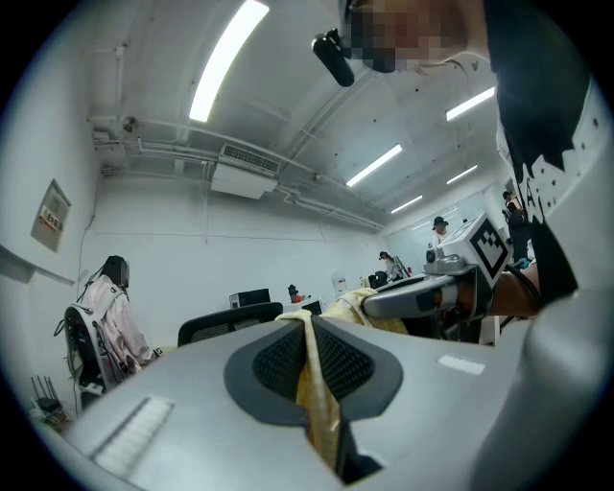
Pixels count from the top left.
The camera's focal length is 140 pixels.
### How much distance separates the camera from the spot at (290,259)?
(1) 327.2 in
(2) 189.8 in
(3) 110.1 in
3

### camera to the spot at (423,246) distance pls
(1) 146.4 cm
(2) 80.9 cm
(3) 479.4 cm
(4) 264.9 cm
3

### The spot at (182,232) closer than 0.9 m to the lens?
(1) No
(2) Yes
1

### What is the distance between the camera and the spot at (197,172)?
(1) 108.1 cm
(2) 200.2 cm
2

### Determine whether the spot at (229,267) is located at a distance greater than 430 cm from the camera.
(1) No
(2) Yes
1

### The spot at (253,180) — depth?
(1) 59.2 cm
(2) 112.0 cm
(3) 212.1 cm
3

